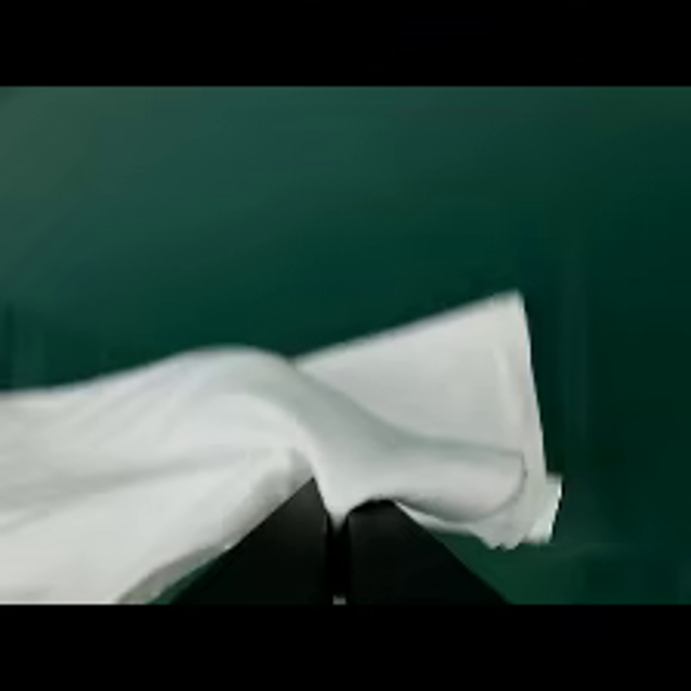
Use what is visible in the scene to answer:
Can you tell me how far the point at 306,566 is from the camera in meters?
0.119

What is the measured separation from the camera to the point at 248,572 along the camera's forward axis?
11.3 cm

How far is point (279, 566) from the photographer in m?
0.116

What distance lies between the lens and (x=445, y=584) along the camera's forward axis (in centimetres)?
10.9

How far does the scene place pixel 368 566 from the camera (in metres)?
0.119

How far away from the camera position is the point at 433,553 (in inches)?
4.71

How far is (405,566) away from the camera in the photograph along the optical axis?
0.116 metres
